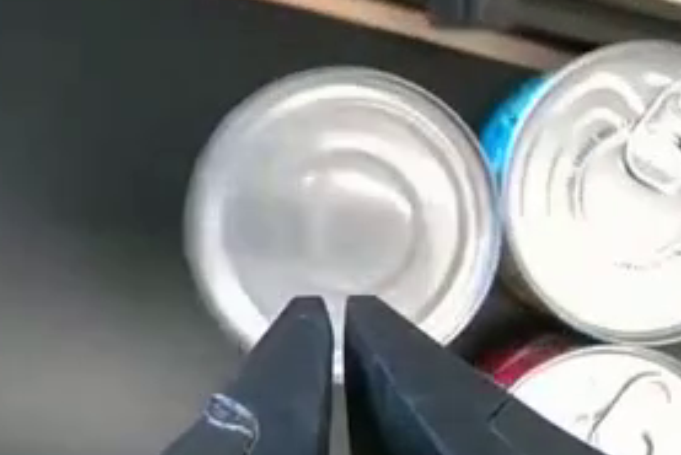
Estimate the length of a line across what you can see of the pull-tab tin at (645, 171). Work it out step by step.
Real span ≈ 8.7 cm
Edges: (645, 43), (645, 340)
Span in the image = 340 - 43 = 297 px
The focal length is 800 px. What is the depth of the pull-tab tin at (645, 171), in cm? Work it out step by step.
Depth = focal length * real span / span in the image = 800 * 8.7 / 297 = 23.4 cm
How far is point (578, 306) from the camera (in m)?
0.230
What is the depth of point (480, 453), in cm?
6.4
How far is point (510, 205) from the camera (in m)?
0.228
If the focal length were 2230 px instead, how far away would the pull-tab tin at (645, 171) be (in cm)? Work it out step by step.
Depth = focal length * real span / span in the image = 2230 * 8.7 / 297 = 65.3 cm
